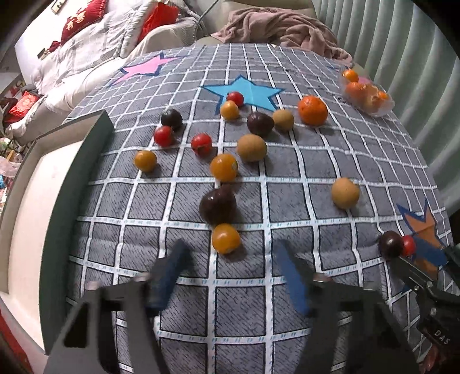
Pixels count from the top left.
Scanning this image left to right, as in English, would you reach the larger orange seen at (313,112) after or before the centre?

after

Does the larger orange seen at (313,112) come after or before the image centre in a right-to-left scan?

before

